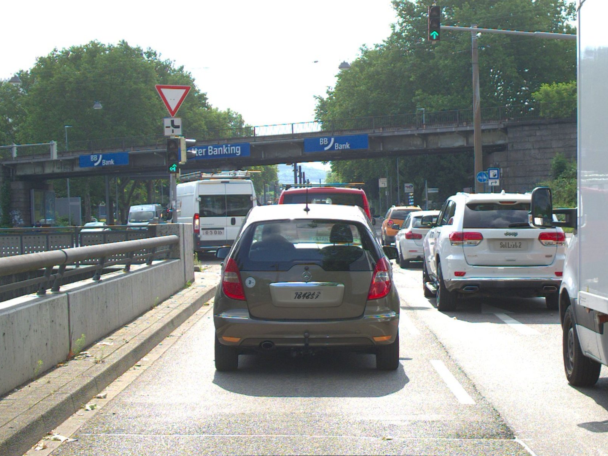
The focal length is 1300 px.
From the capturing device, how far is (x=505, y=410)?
1005 cm

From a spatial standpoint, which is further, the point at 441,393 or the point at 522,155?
the point at 522,155

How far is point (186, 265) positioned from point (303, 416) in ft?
38.5

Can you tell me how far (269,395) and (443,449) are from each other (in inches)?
109

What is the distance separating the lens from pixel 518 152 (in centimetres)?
7723

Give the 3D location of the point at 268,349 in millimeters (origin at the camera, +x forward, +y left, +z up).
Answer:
(12491, 340, -1152)

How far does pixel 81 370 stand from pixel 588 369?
4407mm

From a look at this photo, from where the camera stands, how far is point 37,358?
10.5 meters

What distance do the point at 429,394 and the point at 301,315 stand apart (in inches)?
54.8

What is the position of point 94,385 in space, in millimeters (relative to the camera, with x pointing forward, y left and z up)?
(10526, 1688, -1262)

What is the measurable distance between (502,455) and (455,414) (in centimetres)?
168

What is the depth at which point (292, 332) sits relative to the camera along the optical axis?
12155 mm

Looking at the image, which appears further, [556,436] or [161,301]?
[161,301]

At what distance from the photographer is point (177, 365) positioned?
42.6ft

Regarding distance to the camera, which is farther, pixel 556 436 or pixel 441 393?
pixel 441 393

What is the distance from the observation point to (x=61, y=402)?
382 inches

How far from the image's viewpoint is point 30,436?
823 cm

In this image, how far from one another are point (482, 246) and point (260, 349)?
707 cm

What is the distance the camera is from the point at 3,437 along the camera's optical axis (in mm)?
8082

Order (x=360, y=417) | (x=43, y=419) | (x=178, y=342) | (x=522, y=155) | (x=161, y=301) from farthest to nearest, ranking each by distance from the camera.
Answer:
(x=522, y=155)
(x=161, y=301)
(x=178, y=342)
(x=360, y=417)
(x=43, y=419)

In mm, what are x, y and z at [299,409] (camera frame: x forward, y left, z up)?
(10059, 38, -1388)

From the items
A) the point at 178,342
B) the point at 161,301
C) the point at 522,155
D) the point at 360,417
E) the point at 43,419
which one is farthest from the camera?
the point at 522,155

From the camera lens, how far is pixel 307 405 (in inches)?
401
